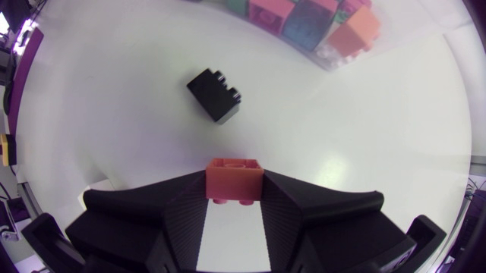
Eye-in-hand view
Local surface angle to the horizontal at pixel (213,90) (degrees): 2
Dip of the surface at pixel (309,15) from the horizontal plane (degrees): 13
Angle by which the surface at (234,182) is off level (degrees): 4
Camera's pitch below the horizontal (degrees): 89
